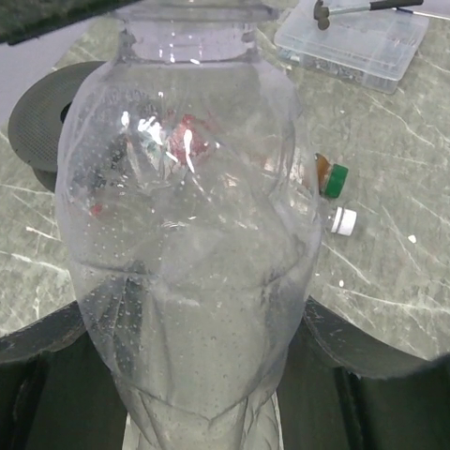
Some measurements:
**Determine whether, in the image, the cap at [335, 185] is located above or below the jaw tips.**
above

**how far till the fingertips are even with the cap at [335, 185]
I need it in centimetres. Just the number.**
27.6

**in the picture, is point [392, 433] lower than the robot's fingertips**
yes

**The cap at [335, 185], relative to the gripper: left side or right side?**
right

